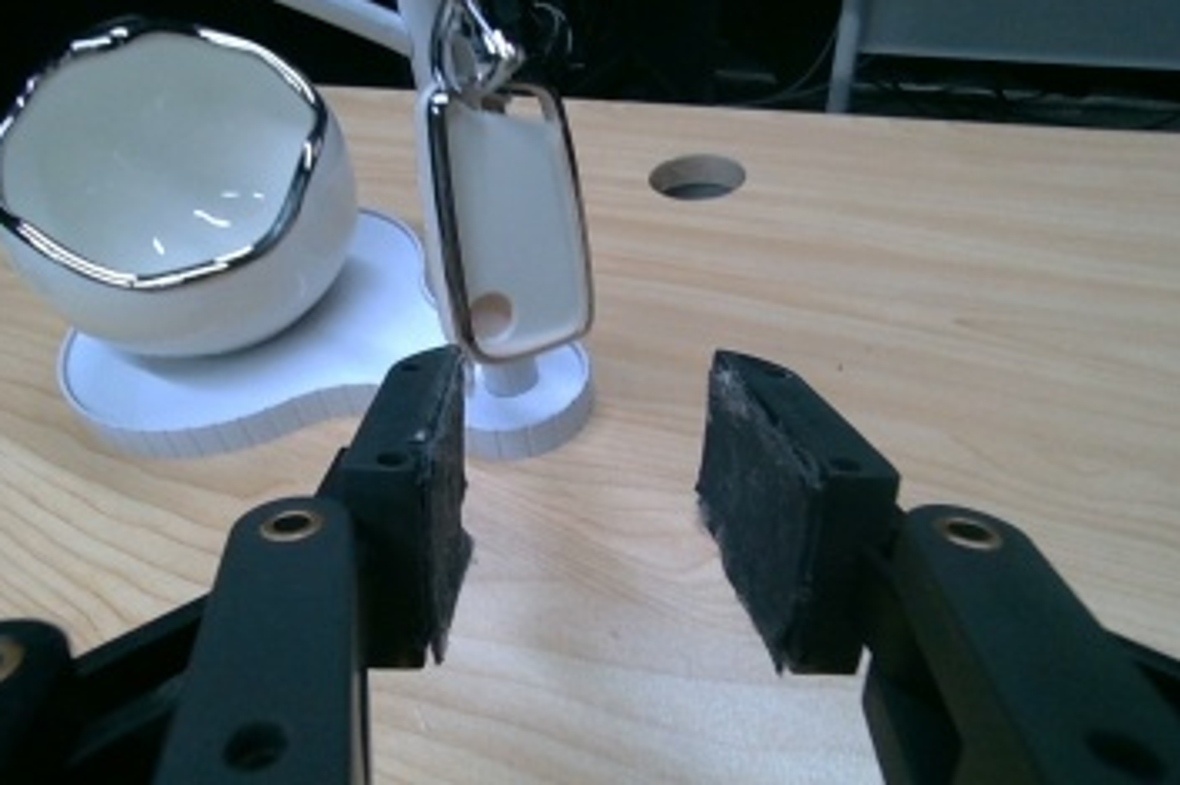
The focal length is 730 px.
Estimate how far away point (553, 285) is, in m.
0.183
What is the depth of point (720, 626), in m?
0.200
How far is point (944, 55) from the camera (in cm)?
139.0
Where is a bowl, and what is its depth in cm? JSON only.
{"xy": [172, 182], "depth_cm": 31.8}
